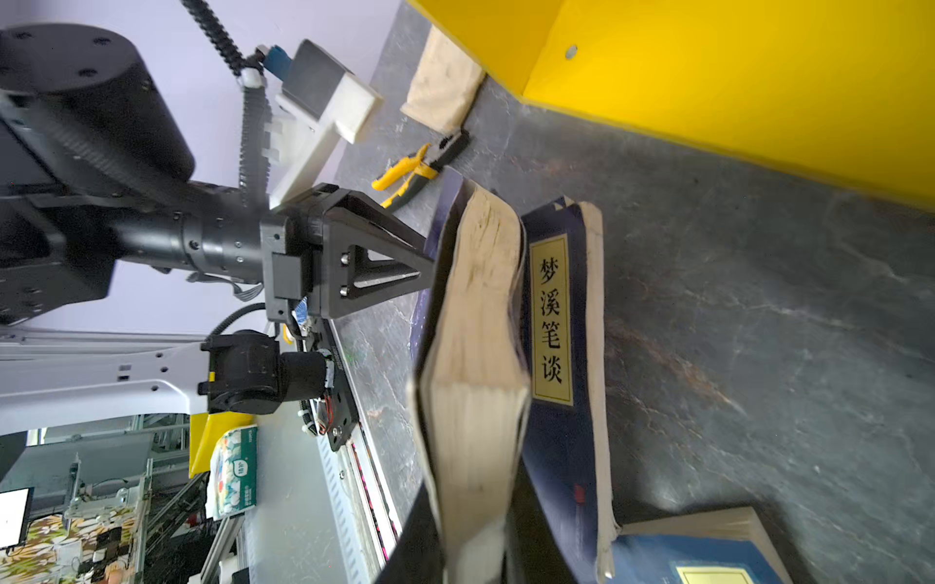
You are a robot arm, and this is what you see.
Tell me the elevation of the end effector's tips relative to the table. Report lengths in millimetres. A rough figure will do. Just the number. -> 142
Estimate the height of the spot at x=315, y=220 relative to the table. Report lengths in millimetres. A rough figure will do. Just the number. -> 147
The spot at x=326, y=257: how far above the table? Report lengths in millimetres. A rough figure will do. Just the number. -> 137
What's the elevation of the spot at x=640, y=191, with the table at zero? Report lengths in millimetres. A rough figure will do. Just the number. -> 0
